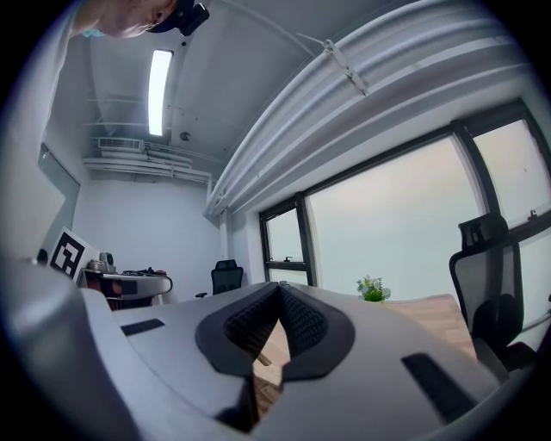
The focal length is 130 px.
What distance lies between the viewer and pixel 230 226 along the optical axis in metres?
2.559

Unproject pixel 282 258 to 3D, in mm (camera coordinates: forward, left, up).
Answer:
(1895, -56, -581)

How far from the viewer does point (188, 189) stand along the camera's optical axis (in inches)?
96.47

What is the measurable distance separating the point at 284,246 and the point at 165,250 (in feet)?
7.184

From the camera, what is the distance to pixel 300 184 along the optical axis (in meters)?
1.342

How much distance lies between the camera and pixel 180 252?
2100 mm

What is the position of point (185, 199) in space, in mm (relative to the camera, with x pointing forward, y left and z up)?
(2375, 1962, 431)

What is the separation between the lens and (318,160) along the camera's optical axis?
40.90 inches

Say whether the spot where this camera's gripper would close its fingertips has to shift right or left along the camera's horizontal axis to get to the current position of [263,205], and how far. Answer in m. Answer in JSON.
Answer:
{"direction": "left", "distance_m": 0.226}

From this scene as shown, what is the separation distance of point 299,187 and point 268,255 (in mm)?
1230

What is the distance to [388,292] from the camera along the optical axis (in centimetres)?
45.9

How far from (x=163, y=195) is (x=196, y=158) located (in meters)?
1.064

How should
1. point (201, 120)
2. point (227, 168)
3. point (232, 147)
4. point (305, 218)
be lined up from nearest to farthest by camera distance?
point (227, 168)
point (305, 218)
point (201, 120)
point (232, 147)

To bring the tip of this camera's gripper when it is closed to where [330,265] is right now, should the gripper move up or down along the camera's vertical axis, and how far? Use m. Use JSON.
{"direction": "down", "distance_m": 0.435}

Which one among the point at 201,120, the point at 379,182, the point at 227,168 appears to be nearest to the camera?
the point at 379,182

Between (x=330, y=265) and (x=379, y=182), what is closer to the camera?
(x=379, y=182)

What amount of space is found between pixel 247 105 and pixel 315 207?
1890 millimetres

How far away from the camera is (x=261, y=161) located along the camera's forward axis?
1.200 m

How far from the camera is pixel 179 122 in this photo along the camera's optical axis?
1558mm

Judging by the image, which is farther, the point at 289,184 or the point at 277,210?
the point at 277,210

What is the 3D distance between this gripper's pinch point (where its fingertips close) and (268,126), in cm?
99.5

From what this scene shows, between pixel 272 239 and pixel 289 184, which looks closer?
pixel 289 184

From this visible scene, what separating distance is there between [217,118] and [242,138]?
21.97 inches

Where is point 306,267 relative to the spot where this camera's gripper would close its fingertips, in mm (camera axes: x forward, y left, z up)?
(1313, -315, -489)

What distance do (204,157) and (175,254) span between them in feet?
6.968

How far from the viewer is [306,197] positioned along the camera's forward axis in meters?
1.556

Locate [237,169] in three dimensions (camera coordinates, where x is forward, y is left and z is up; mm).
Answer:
(1268, 435, 527)
